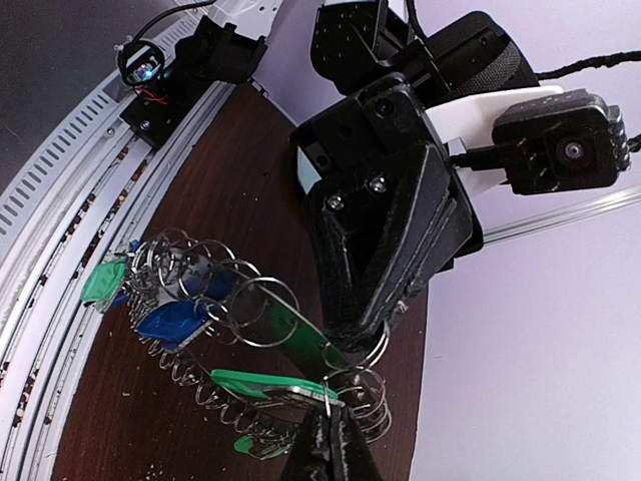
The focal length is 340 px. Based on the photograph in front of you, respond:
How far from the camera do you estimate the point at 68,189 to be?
0.284 m

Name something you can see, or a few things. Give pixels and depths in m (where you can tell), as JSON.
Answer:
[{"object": "counter", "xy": [230, 170], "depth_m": 0.474}, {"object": "keyring", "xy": [287, 333]}]

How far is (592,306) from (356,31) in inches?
29.50

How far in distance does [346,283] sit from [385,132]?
0.064 m

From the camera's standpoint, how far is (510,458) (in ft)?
1.726

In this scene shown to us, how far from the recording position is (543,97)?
112 mm

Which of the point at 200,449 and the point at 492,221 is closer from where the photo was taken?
the point at 200,449

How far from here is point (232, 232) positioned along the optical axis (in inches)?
17.71

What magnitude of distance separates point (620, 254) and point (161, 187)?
3.028 feet

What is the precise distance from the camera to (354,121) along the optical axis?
143 millimetres

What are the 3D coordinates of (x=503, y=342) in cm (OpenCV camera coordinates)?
(41.2, 24.1, 68.9)

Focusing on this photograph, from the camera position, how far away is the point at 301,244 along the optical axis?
0.552 m

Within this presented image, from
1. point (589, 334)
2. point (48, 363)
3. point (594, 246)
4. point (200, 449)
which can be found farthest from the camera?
point (594, 246)

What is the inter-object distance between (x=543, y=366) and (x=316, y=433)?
0.741 meters

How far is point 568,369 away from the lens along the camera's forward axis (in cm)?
55.4

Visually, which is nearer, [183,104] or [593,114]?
[593,114]

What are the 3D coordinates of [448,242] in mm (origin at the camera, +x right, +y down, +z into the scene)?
(49, 2, 130)

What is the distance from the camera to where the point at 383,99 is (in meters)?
0.126
